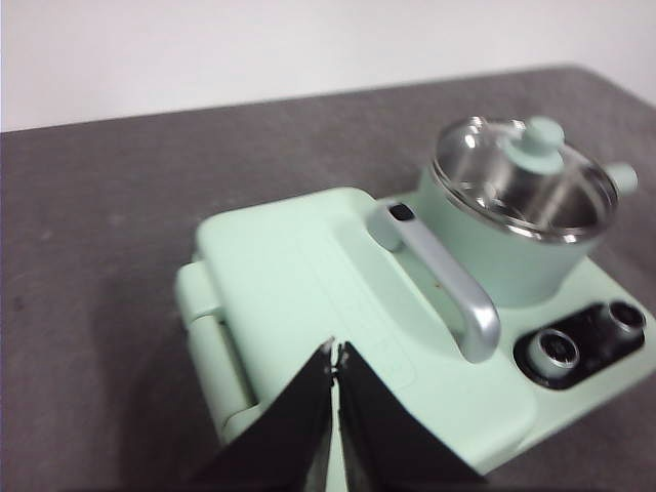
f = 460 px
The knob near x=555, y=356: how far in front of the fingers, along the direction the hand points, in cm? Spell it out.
nineteen centimetres

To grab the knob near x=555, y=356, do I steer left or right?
right

